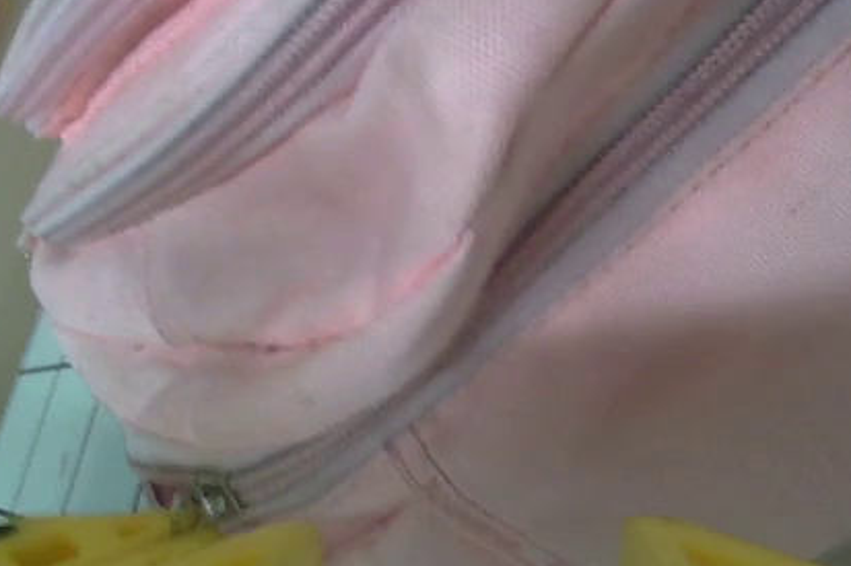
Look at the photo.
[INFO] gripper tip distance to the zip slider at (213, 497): 77mm
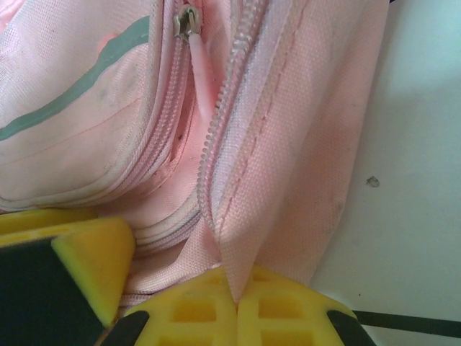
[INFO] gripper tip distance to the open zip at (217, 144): 46mm
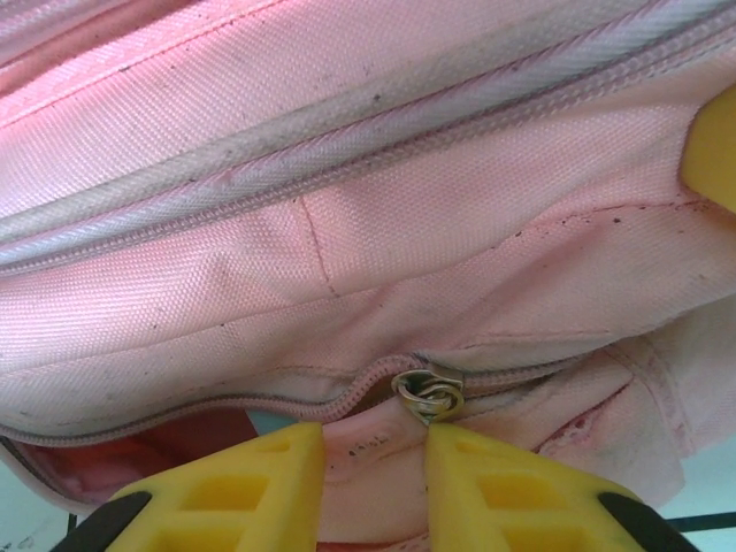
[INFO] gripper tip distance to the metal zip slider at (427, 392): 17mm
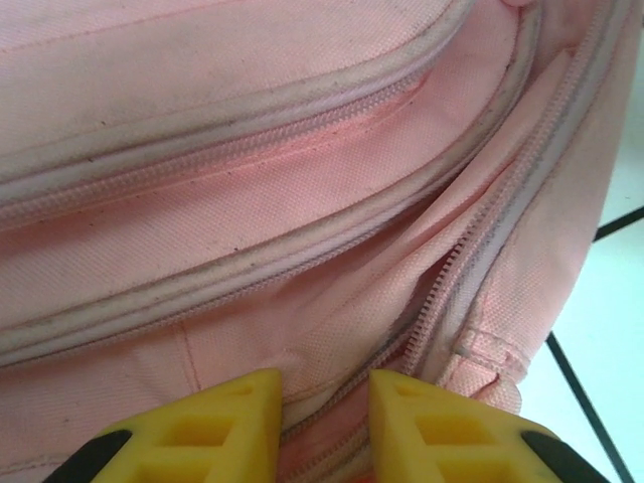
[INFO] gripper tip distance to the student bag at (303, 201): 45mm
